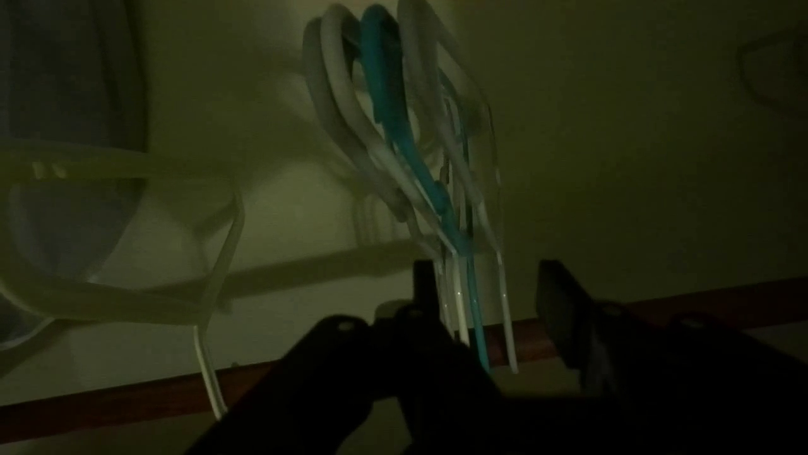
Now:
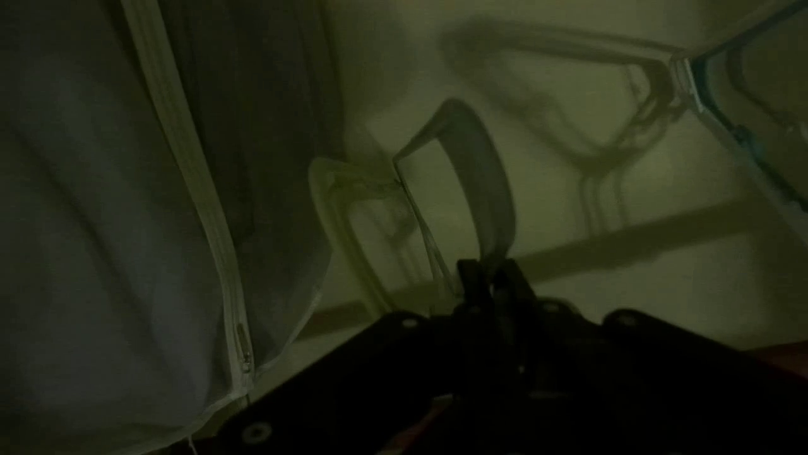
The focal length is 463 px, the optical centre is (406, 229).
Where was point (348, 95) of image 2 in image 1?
[153, 86]
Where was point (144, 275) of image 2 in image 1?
out of view
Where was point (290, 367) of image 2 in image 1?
[71, 355]
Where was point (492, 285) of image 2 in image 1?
on the gripper
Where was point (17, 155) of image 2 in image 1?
out of view
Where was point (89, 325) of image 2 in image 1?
out of view
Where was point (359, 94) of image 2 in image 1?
[165, 87]
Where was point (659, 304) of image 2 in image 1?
hidden
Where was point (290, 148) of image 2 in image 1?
[67, 129]
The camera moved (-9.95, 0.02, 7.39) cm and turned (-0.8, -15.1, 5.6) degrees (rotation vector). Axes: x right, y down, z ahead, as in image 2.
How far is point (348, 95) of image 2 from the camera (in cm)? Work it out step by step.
Same point in image 1: (153, 86)
Lens distortion: small
Corrected for the turn = (153, 86) rotated by (0.8, 15.1, -5.6) degrees = (282, 111)
Disparity in x = 282 − 348 = -66 px
Pixels from centre = 282 − 406 = -124 px
Depth = (focal length × move right − pixels from centre × move ahead) ÷ disparity = (463 × (-9.95) − (-124) × 7.39) ÷ (-66) = (-4606.85 − (-916.36)) ÷ (-66) = -3690.49 ÷ (-66) = 55.9 cm
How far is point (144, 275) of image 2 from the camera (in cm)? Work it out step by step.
Same point in image 1: out of view, so can't triangulate
Estimated depth ≈ 31.1 cm
